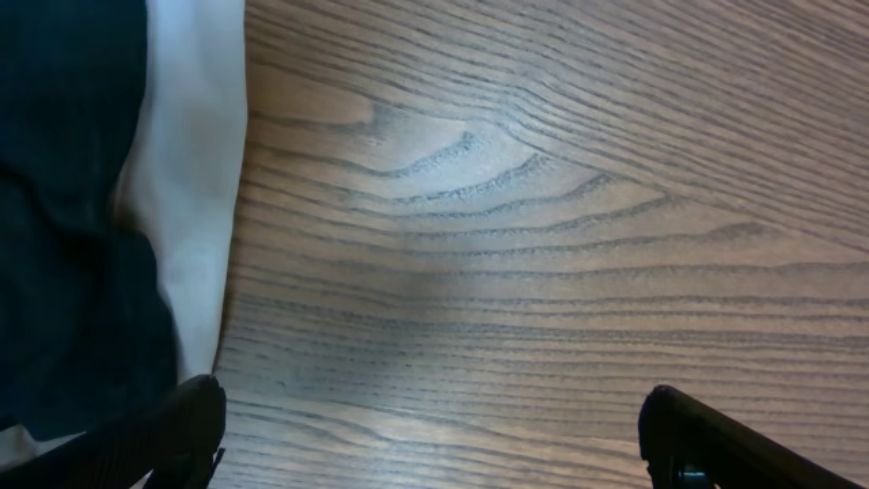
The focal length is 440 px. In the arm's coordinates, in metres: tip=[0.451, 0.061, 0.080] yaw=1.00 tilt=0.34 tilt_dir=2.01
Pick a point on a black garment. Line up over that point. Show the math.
Black garment: pixel (86, 319)
Where the gripper would land: (394, 292)
Offset right in the picture ≈ -0.097 m
Offset up in the picture ≈ 0.004 m
Picture right, in the arm's axes = (cos(yaw), sin(yaw)) = (cos(1.00), sin(1.00)) = (0.540, 0.841)
Picture up, in the arm's axes = (-sin(yaw), cos(yaw)) = (-0.841, 0.540)
Move = offset right × picture right + offset up × picture up = -0.097 × (0.540, 0.841) + 0.004 × (-0.841, 0.540) = (-0.056, -0.079) m
Goal = tip + move = (0.451, 0.061) + (-0.056, -0.079) = (0.395, -0.018) m
Distance to move = √((-0.056)² + (-0.079)²) = 0.097 m
Lined up already (within 0.02 m)? 0.097 ≥ 0.02, so no
